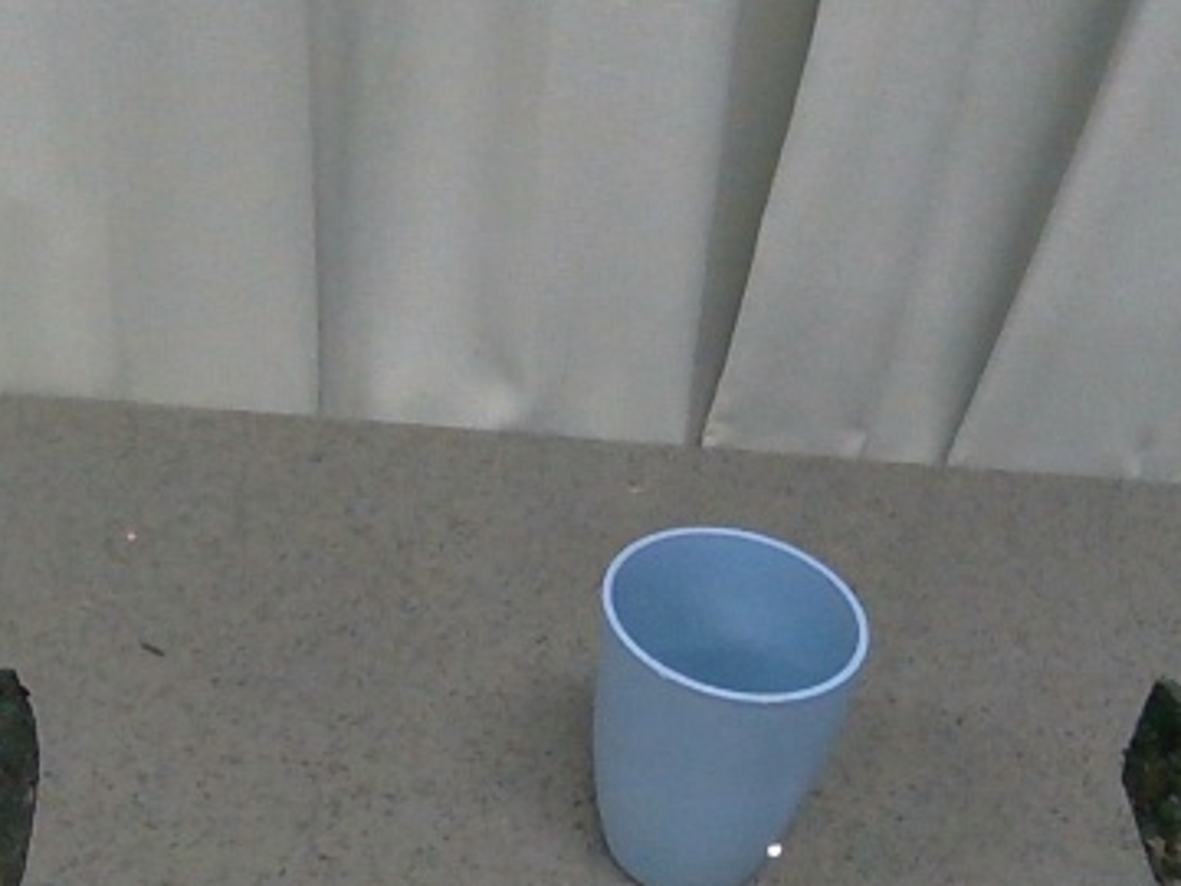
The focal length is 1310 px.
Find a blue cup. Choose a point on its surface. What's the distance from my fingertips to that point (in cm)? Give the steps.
Where the fingertips would meet: pixel (583, 721), depth ≈ 10.2 cm
Blue cup: pixel (729, 710), depth ≈ 35.7 cm
Forward = object depth − fingertip depth = 35.7 − 10.2 = 25.5 cm
Right of the fingertips ≈ 6.6 cm
Down from the fingertips ≈ 4.3 cm
Distance = √(forward² + right² + down²) = √(25.5² + 6.6² + 4.3²) = 26.7 cm
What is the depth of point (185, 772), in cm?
45.7
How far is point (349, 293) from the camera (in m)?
0.634
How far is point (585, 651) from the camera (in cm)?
52.5
